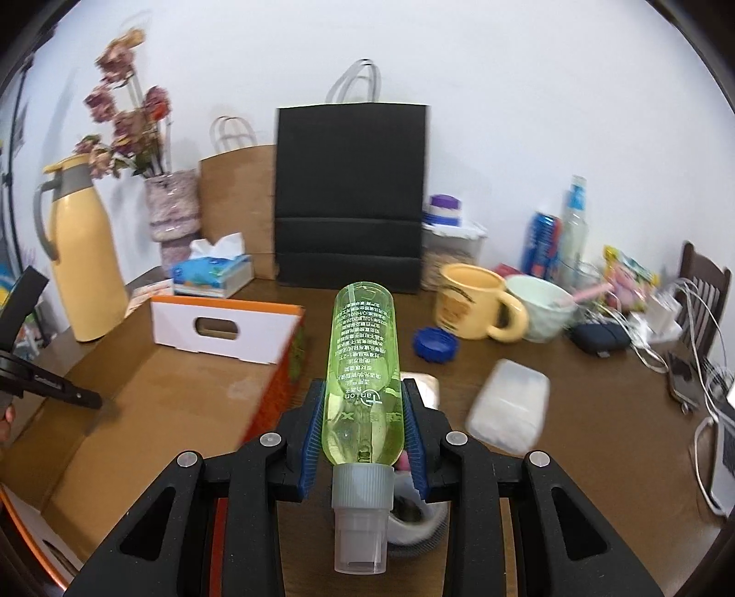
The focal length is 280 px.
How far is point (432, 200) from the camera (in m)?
0.432
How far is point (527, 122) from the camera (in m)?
0.401
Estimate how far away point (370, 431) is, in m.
0.089
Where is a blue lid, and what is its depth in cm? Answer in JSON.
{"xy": [435, 346], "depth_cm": 32.3}
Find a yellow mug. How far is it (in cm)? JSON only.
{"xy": [477, 301], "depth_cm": 34.0}
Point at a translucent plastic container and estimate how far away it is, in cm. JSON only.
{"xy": [507, 406], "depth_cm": 20.7}
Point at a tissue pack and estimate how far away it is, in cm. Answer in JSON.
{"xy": [211, 270], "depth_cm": 43.0}
